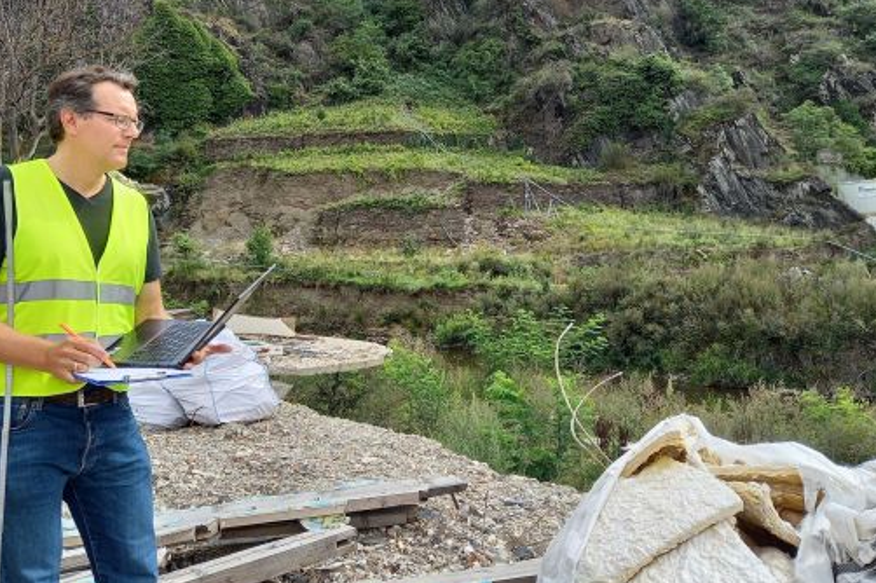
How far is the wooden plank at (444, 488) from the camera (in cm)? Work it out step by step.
Opposite edges: (420, 490), (466, 481)
Physical span ≈ 26.5 cm
Span in the image = √((466 - 420)² + (490 - 481)²) = 47 px
Focal length ≈ 830 px
Distance = focal length · physical span / span in the image = 830 · 26.5 / 47 = 468.0 cm
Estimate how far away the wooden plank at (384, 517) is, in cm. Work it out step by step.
Opposite edges: (349, 523), (417, 513)
Physical span ≈ 36.4 cm
Span in the image = √((417 - 349)² + (523 - 513)²) = 69 px
Distance = focal length · physical span / span in the image = 830 · 36.4 / 69 = 437.9 cm
